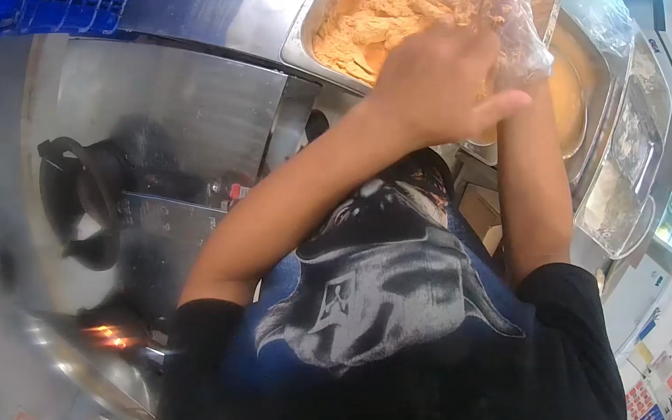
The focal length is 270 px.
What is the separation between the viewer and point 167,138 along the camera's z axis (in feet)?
1.626

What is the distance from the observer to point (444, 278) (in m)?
0.129

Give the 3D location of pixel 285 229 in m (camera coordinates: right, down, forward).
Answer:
(-0.044, 0.017, 0.236)

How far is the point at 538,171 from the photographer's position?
0.217 meters

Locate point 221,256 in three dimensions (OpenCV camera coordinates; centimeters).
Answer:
(-10.8, 4.4, 24.1)

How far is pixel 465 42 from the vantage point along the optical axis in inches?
6.70

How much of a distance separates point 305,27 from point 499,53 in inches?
8.76

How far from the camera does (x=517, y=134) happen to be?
220 mm

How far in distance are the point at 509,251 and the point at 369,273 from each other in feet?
0.782

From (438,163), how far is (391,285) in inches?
13.75

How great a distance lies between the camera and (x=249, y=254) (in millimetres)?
238

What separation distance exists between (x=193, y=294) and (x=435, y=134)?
27.3 cm

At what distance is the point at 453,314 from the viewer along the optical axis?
102 mm

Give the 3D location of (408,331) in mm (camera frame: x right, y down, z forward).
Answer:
(29, 48, 99)

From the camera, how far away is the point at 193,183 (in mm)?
506

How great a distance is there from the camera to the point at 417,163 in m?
0.370
